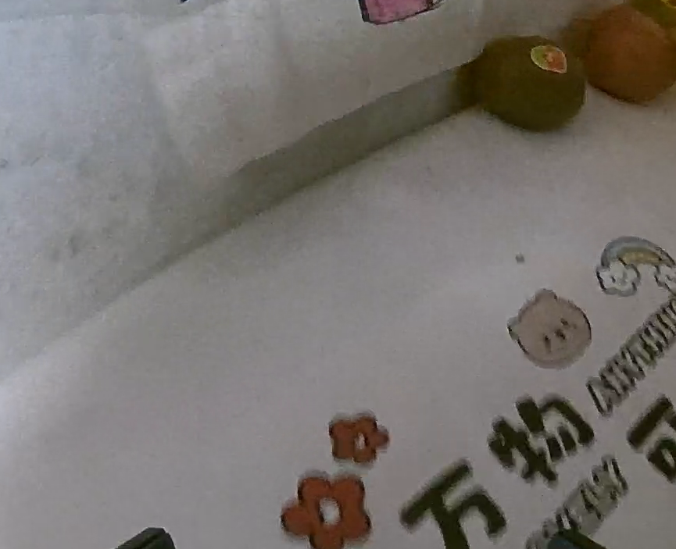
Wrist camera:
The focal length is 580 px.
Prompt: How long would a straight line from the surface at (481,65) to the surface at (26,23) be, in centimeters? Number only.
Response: 24.2

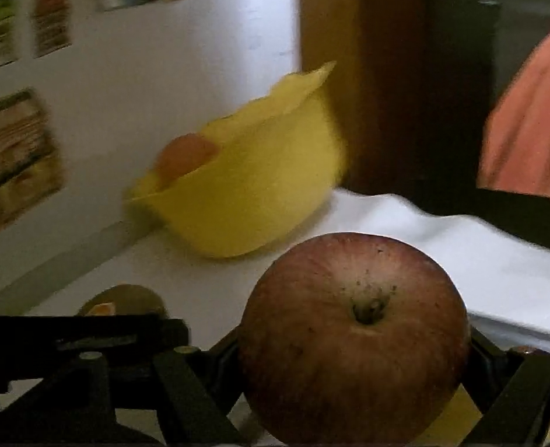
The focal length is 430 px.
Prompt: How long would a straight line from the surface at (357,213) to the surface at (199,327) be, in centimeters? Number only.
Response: 21.4

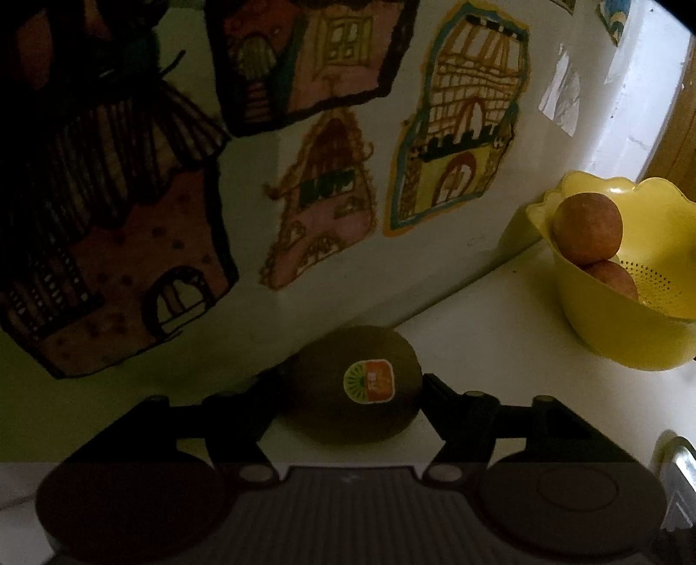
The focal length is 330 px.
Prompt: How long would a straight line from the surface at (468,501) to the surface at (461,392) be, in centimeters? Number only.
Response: 14.1

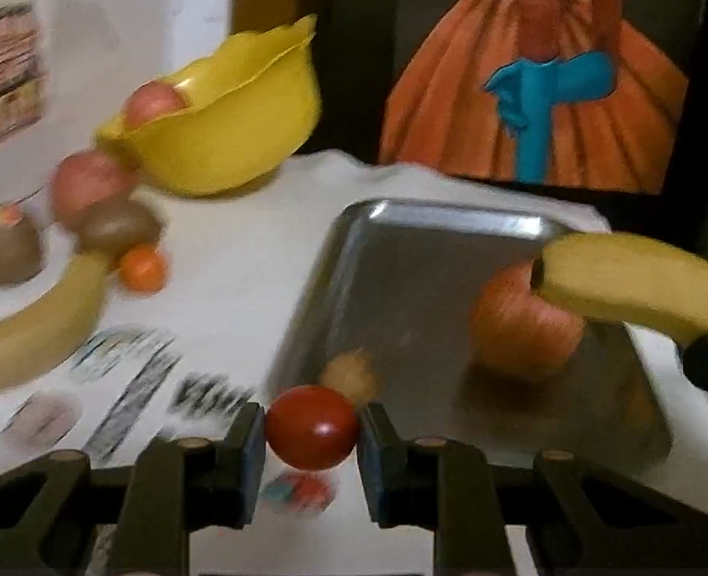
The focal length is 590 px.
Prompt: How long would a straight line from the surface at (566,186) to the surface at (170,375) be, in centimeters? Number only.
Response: 90.0

